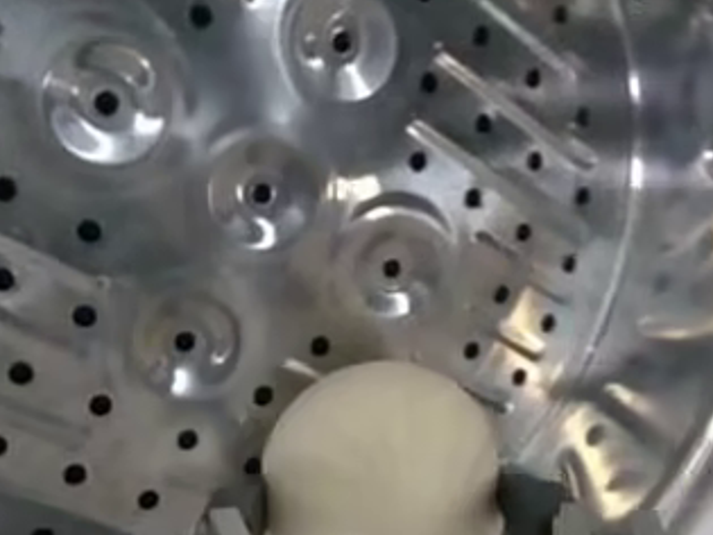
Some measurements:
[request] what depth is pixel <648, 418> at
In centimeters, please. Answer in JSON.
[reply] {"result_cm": 25.1}
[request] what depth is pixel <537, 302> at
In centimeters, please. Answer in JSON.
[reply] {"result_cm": 27.2}
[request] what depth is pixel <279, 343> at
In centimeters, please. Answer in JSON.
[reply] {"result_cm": 23.9}
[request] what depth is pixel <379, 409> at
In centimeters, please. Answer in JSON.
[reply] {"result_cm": 23.2}
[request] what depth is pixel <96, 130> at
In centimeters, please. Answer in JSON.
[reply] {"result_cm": 21.0}
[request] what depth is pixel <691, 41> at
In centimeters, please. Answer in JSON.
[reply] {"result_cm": 24.1}
